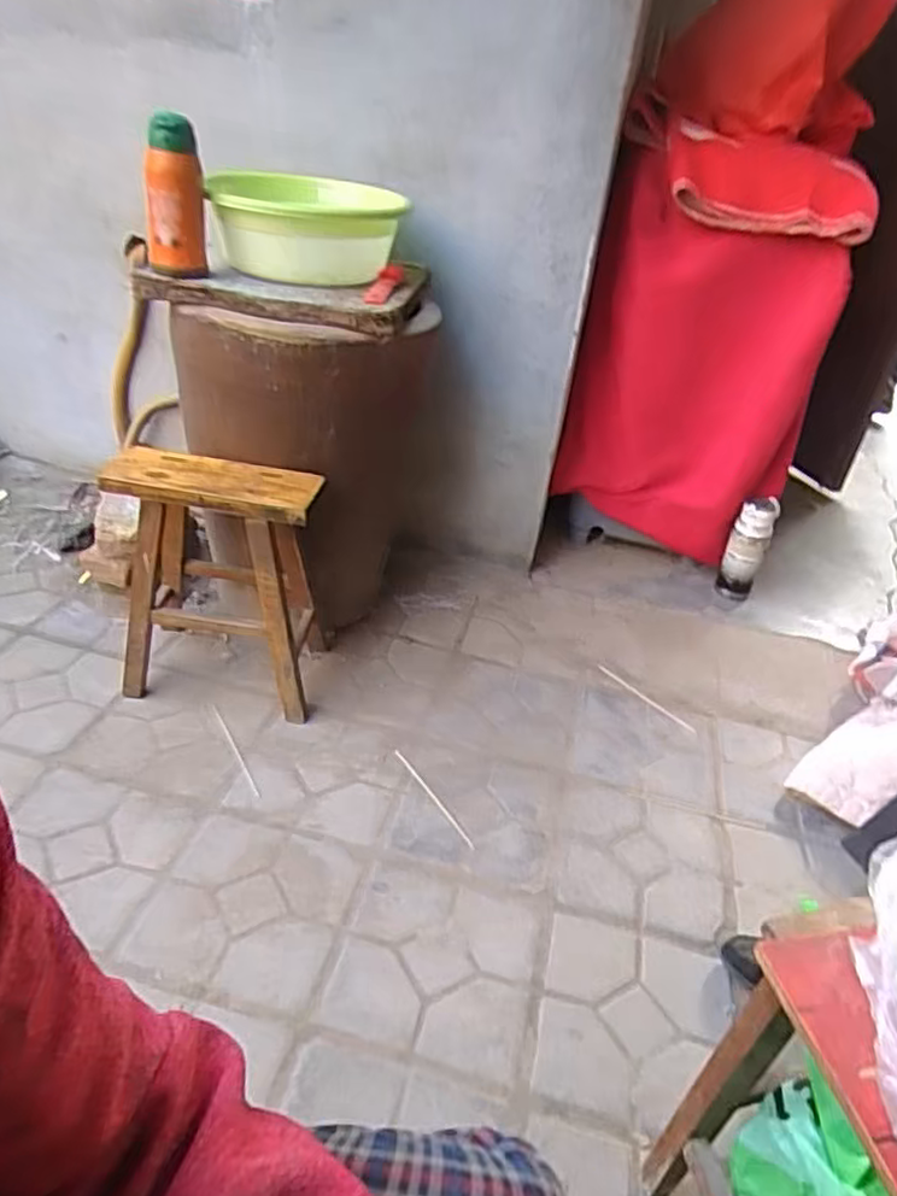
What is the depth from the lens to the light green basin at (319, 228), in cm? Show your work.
Opposite edges: (204, 185), (410, 208)
Real size across the view ≈ 34.0 cm
Size in pixels = sqrt((410 - 204)^2 + (208 - 185)^2) = 207 px
Focal length ≈ 750 px
Distance = focal length * real size / size in pixels = 750 * 34.0 / 207 = 123.2 cm
